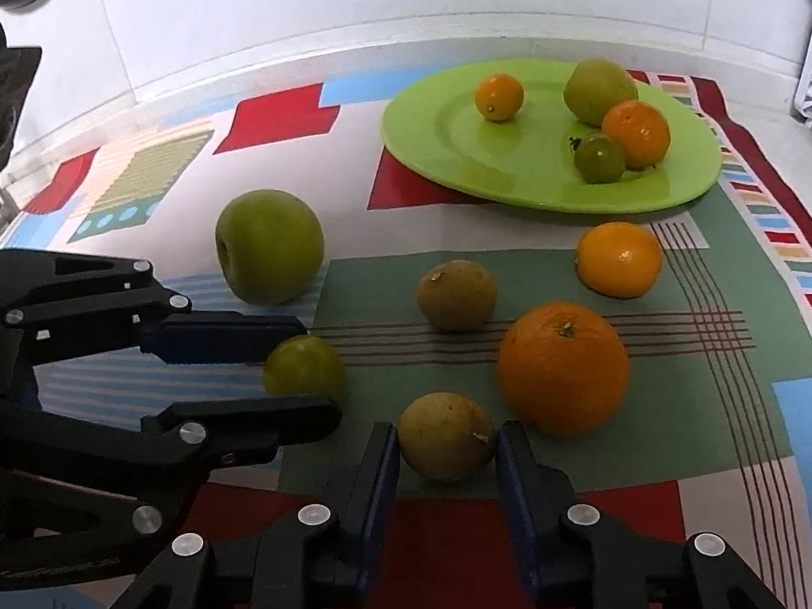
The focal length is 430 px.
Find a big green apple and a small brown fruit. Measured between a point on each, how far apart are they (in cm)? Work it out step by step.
Big green apple: pixel (269, 244), depth ≈ 15.3 cm
Small brown fruit: pixel (446, 443), depth ≈ 11.1 cm
Offset in the image plane ≈ 9.2 cm
Depth offset = 15.3 - 11.1 = 4.2 cm
Straight-line distance = √(offset in the image plane² + depth offset²) = √(9.2² + 4.2²) = 10.1 cm
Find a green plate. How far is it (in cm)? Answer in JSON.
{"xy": [441, 139], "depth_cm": 24.7}
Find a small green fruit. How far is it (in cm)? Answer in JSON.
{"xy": [303, 366], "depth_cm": 13.1}
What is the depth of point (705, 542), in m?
0.063
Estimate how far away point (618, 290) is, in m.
0.160
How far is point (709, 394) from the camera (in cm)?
13.8
